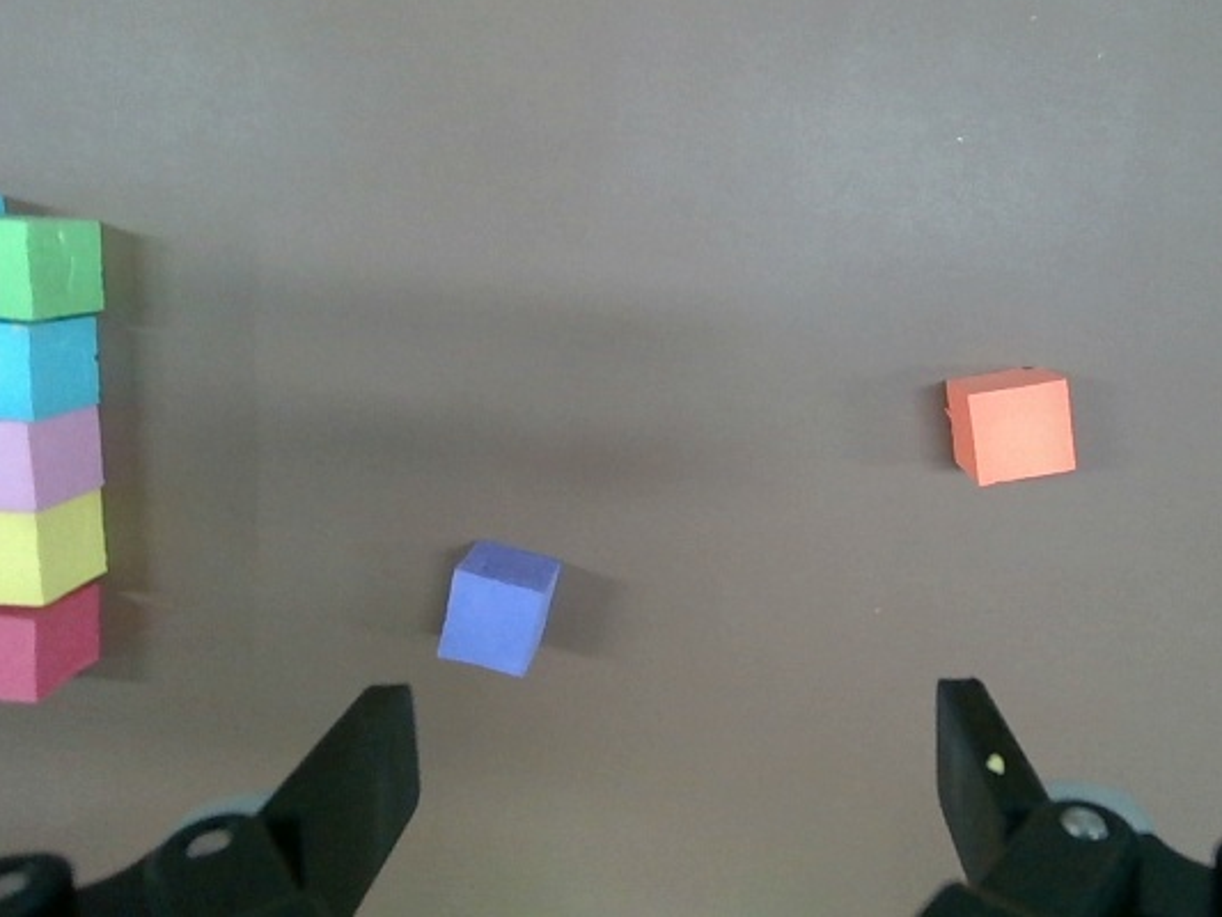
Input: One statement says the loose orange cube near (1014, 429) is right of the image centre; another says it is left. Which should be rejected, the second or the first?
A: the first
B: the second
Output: B: the second
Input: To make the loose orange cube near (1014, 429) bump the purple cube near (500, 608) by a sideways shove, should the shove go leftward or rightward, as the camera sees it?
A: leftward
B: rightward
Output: A: leftward
